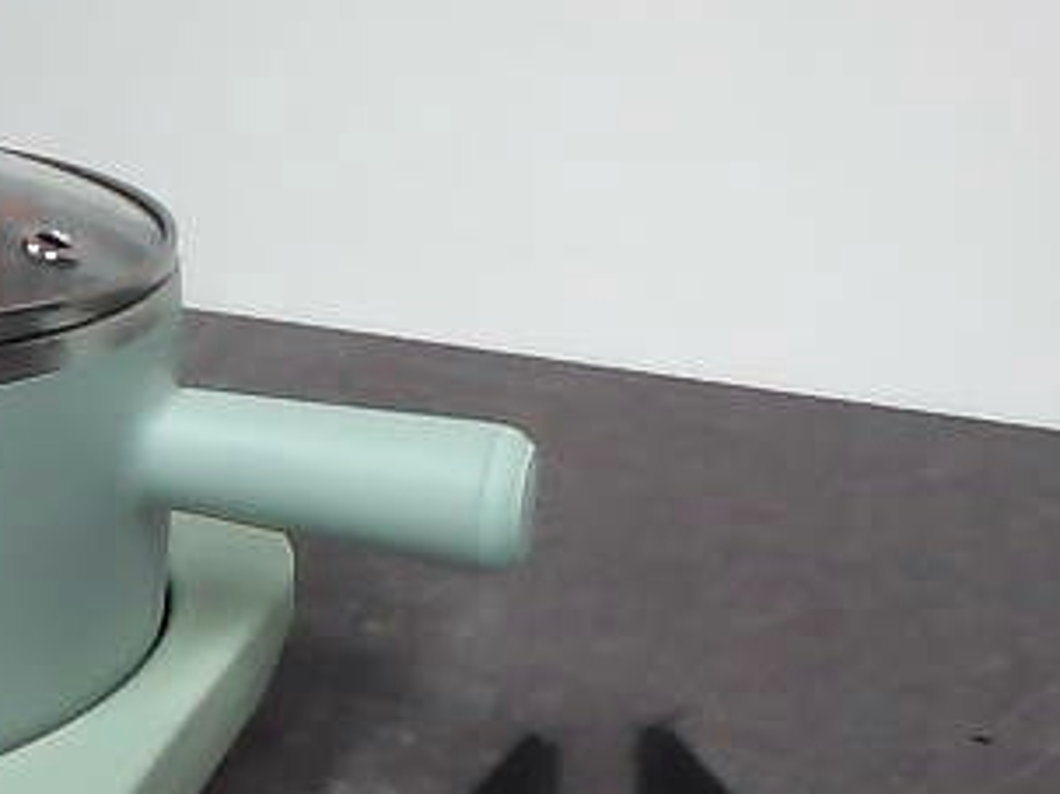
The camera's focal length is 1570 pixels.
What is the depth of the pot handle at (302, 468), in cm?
32.7
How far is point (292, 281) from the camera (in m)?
0.771
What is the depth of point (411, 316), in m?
0.768
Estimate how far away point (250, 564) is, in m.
0.400
